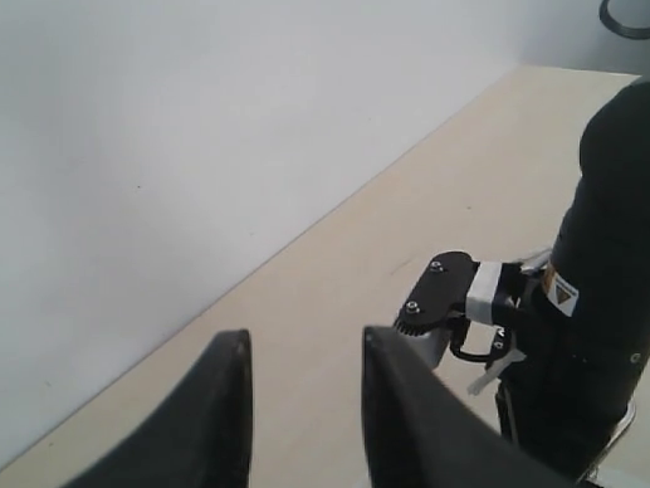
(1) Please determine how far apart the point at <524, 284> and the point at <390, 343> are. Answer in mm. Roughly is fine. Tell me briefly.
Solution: Just about 267 millimeters.
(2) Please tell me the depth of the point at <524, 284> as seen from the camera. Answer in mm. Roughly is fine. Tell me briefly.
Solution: 358 millimeters from the camera.
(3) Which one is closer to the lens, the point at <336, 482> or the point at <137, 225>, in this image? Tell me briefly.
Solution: Looks like the point at <336, 482>.
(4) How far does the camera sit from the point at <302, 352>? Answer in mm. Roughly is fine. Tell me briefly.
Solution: About 595 millimeters from the camera.
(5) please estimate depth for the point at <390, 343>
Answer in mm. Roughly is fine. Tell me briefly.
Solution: 111 millimeters, roughly.
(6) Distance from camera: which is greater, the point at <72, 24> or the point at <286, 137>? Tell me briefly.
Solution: That would be the point at <286, 137>.
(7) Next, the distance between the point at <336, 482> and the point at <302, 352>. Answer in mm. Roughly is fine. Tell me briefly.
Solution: roughly 141 millimeters
